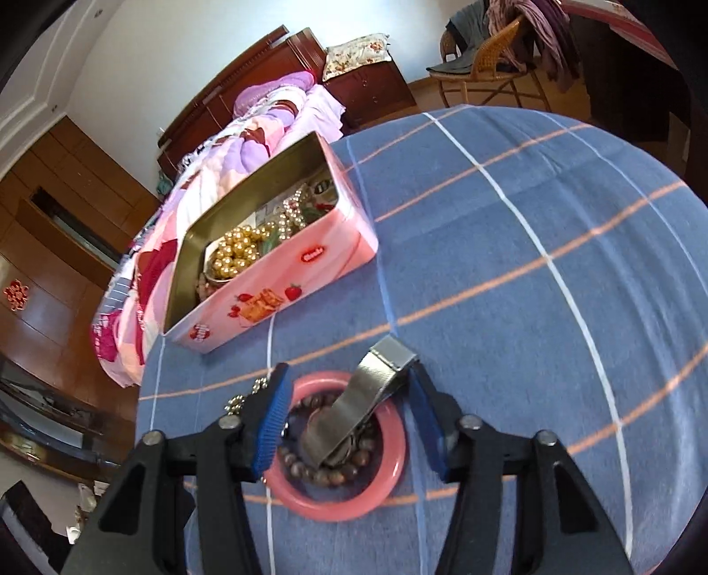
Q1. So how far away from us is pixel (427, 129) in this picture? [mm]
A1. 207 mm

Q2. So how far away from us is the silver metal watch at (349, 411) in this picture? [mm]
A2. 113 mm

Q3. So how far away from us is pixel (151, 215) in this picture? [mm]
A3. 2685 mm

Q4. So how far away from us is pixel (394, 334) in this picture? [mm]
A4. 141 mm

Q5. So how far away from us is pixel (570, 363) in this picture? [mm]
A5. 84 mm

